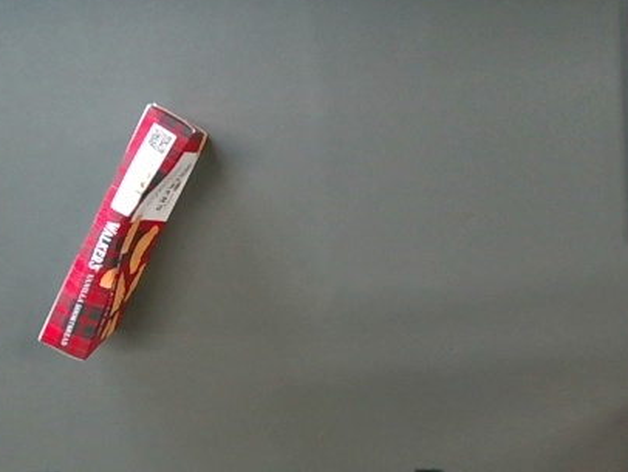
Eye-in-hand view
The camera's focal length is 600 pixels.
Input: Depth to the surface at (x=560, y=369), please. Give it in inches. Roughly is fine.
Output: 23 in
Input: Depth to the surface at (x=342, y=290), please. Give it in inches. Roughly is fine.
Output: 23 in
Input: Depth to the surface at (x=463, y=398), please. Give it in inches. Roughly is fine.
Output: 23 in
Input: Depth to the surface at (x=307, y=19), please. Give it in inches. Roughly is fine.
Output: 22 in
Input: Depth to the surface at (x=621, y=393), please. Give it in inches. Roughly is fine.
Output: 24 in
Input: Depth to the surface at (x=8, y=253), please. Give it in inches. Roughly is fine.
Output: 22 in
